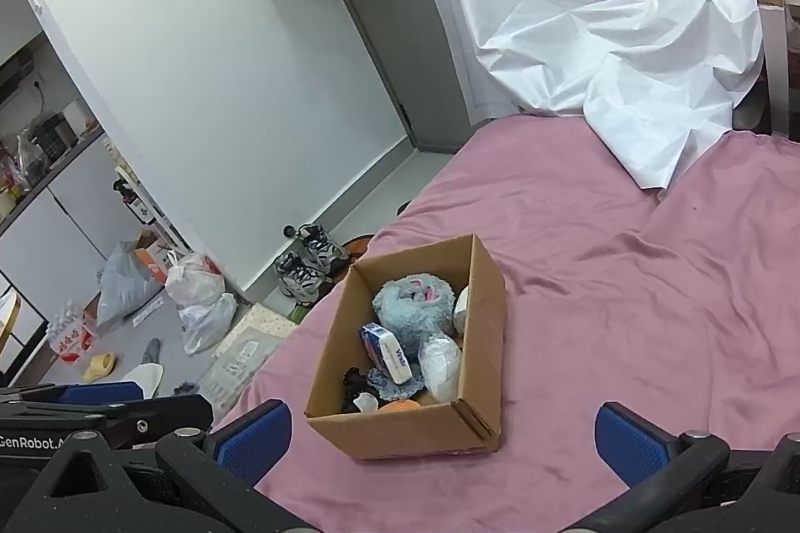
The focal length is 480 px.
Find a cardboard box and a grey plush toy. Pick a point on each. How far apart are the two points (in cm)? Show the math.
Cardboard box: pixel (468, 425), depth ≈ 37.1 cm
Grey plush toy: pixel (415, 305), depth ≈ 48.7 cm
Difference across the image ≈ 10.5 cm
Depth difference = 48.7 − 37.1 = 11.6 cm
Total distance = √(difference across the image² + depth difference²) = √(10.5² + 11.6²) = 15.6 cm
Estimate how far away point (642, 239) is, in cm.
50.0
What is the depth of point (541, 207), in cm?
62.2
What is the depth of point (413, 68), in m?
1.594
